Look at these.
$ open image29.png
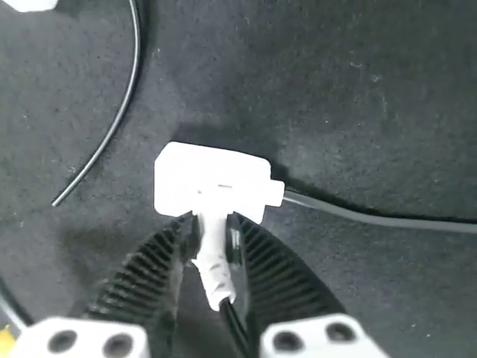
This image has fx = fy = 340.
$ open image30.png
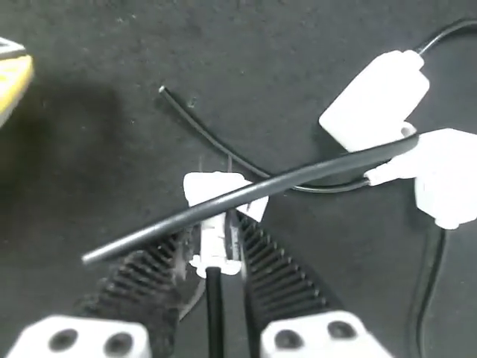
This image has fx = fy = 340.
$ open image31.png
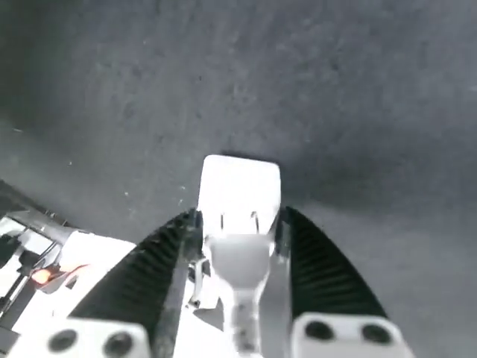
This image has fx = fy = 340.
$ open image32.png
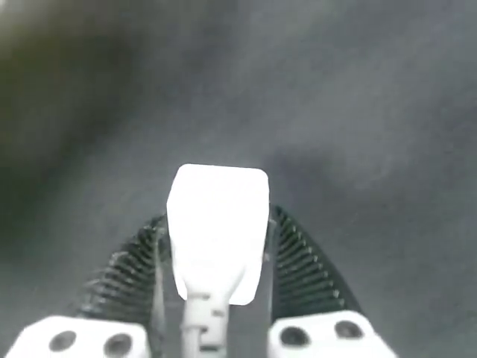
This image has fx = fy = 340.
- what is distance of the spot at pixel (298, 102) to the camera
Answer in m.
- 0.156 meters
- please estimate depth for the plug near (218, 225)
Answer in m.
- 0.116 meters
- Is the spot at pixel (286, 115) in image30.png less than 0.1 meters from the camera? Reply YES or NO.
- NO
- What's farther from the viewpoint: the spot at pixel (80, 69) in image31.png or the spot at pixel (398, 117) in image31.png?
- The spot at pixel (80, 69) in image31.png
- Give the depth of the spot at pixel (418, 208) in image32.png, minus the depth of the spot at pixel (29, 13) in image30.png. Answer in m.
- 0.028 meters
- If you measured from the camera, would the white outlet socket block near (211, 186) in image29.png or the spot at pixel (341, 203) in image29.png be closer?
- The white outlet socket block near (211, 186) in image29.png
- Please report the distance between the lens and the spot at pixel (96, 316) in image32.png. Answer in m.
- 0.081 meters
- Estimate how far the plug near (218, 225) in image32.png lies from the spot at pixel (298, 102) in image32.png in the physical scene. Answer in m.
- 0.073 meters
